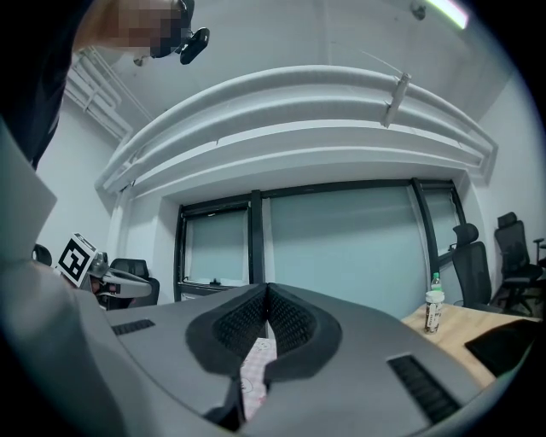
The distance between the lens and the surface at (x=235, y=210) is 47.5 in.
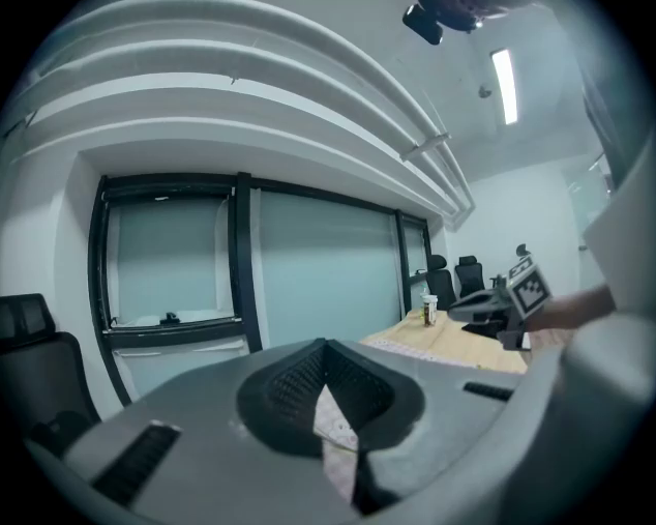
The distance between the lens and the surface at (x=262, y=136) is 25.4 in.
